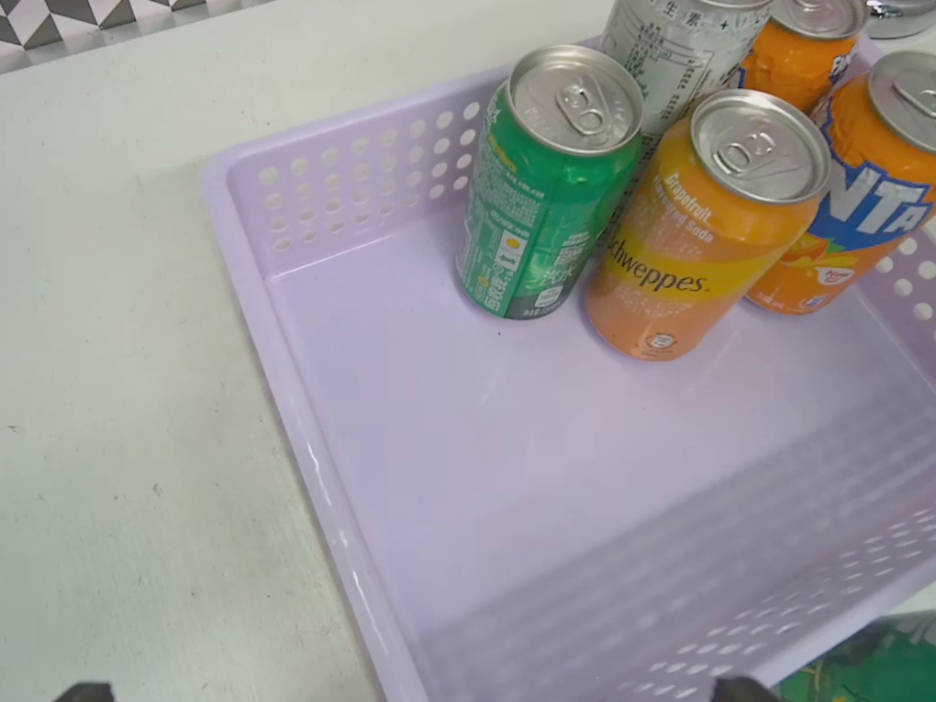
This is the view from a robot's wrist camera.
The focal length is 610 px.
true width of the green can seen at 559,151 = 59 mm
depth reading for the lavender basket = 291 mm
